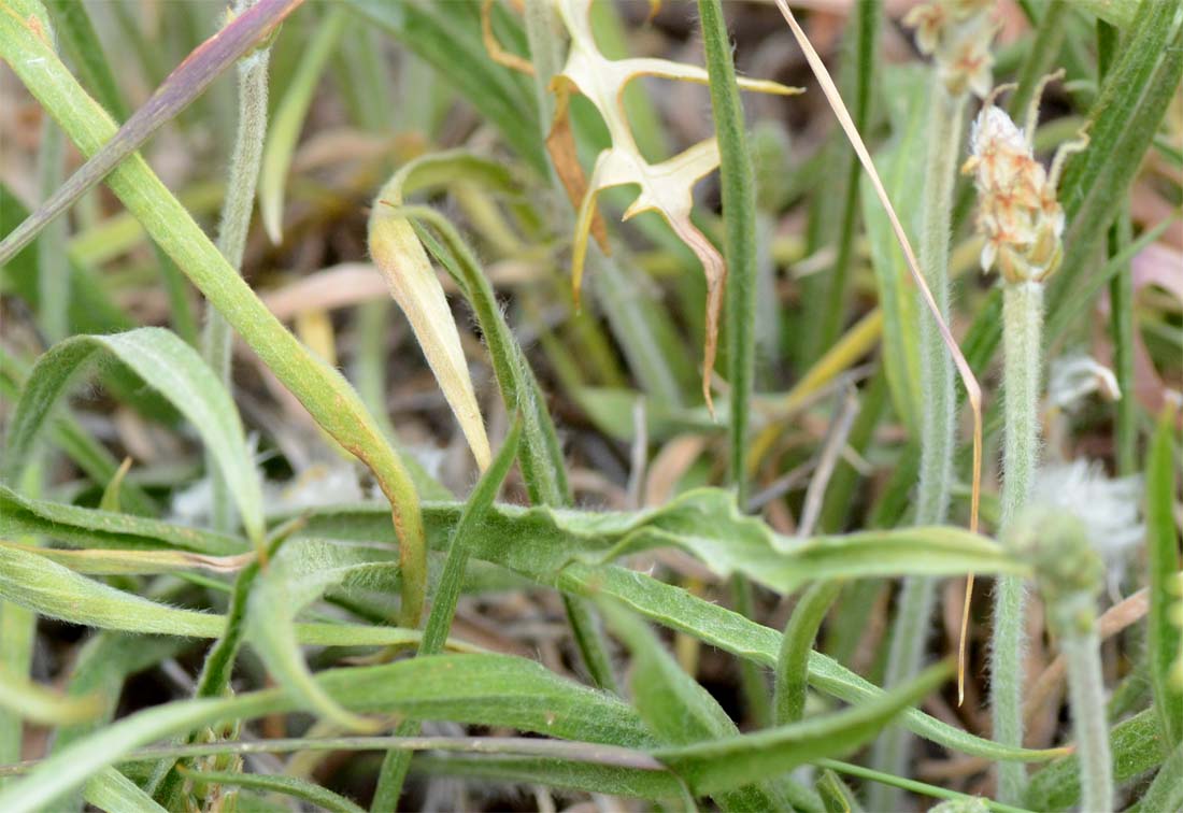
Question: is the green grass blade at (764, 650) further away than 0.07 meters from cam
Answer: Yes.

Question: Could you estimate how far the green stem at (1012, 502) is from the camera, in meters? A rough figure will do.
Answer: 0.16 meters.

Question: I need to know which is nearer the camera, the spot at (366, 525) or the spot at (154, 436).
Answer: The spot at (366, 525).

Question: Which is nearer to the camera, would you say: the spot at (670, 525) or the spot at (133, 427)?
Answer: The spot at (670, 525).

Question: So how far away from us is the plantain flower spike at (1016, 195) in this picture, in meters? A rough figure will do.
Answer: 0.16 meters.

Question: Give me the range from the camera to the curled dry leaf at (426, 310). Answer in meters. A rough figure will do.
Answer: 0.17 meters.

